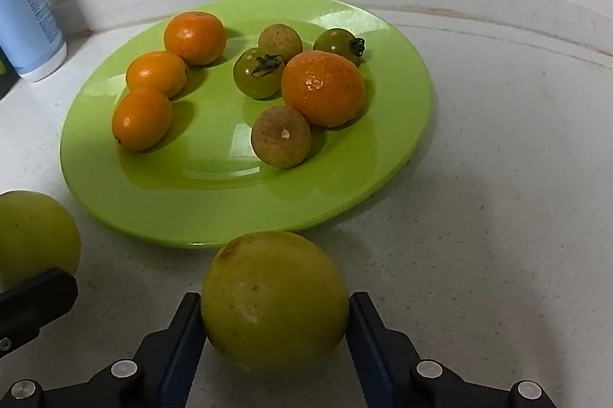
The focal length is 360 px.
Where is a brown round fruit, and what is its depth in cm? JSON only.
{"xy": [281, 137], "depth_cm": 15.3}
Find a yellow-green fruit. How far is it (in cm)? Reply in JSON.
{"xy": [275, 296], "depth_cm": 9.5}
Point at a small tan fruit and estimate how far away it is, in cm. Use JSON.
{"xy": [278, 40], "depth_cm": 20.1}
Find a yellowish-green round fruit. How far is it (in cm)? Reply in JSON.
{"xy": [24, 234], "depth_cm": 10.7}
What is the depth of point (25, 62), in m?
0.258
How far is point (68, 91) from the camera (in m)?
0.257
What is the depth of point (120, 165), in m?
0.179
